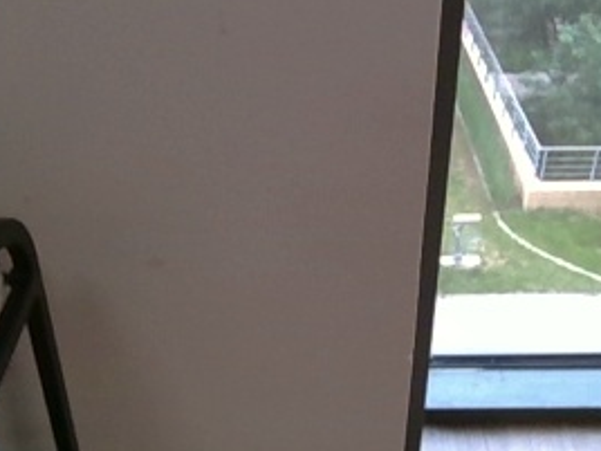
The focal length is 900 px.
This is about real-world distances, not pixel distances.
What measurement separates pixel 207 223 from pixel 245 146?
61mm

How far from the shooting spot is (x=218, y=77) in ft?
1.776

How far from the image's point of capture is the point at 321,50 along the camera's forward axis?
53.6 centimetres

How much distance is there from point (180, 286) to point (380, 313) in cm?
14.3

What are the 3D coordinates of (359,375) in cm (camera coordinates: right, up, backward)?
(4.4, -11.3, -66.9)

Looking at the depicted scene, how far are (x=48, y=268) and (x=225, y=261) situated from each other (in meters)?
0.117

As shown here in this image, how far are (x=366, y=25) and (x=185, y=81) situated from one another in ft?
0.372

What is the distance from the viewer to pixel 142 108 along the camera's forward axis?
1.797 feet

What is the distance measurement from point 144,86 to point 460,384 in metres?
0.763

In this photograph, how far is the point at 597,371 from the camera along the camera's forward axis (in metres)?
1.186

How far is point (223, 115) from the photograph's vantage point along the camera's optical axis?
1.814 feet

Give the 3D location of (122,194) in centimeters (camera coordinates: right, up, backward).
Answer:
(-11.5, 2.0, -57.4)

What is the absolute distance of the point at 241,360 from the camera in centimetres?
65.1

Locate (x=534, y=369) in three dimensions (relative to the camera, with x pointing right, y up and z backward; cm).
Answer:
(30.9, -19.0, -117.5)

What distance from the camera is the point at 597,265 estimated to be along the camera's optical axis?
1077 mm

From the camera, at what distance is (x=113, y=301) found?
61.3 centimetres

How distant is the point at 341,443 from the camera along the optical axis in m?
0.705

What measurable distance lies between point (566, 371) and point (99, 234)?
2.604 ft
